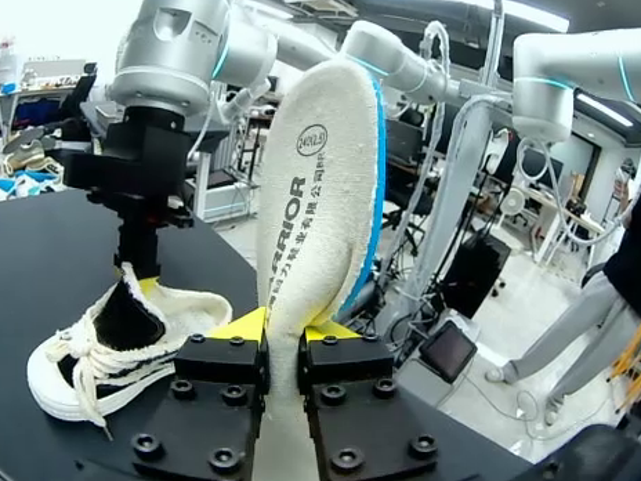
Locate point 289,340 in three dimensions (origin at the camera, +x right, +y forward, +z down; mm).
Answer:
(-10, 97, 35)

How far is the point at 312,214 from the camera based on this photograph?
98 mm

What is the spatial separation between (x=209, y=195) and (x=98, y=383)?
5.768ft

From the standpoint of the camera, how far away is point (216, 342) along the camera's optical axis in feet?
0.273

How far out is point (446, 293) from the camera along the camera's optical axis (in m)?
1.382

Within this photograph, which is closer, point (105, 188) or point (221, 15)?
point (105, 188)

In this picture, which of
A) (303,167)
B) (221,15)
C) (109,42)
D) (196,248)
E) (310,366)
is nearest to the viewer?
(310,366)

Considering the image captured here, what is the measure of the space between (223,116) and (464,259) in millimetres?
1783

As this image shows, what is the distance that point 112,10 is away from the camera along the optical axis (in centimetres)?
241.9

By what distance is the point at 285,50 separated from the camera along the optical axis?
574mm

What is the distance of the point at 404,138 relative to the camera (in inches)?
63.31

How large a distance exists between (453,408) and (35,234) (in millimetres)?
1668

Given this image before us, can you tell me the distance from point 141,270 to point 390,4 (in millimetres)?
5189

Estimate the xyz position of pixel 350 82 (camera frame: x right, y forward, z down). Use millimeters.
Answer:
(11, 89, -54)

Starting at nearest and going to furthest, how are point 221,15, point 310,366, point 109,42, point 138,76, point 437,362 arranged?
point 310,366, point 138,76, point 221,15, point 437,362, point 109,42

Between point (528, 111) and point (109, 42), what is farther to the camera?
point (109, 42)

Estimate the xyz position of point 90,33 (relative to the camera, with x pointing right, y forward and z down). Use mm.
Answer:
(-3215, 2360, -2863)

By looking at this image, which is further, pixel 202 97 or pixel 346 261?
pixel 202 97

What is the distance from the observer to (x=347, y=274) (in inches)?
3.65

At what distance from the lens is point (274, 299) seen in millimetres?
101

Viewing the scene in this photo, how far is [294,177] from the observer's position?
10.5cm

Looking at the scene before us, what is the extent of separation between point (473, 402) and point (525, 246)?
3070mm

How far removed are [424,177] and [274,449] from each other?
1.072m
